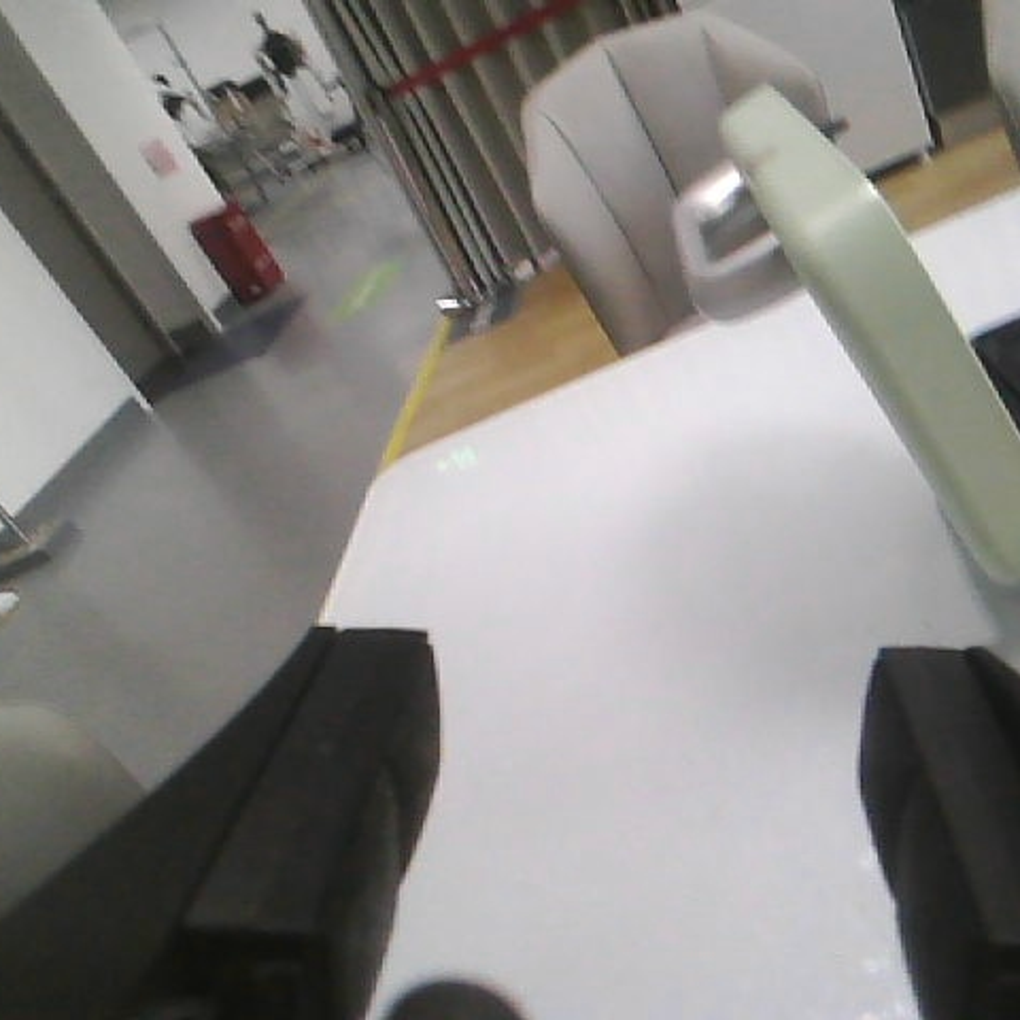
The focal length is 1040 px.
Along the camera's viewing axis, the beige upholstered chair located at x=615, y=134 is 167.4 cm out.
